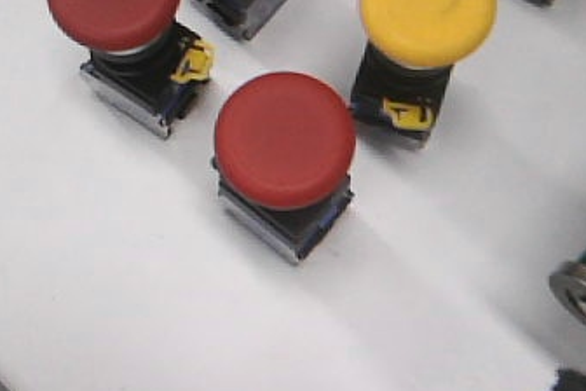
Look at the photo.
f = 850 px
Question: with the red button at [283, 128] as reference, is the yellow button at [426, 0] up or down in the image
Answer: Up.

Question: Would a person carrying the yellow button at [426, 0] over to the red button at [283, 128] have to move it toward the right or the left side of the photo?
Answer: Left.

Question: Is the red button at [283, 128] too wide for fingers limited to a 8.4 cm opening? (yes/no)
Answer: No.

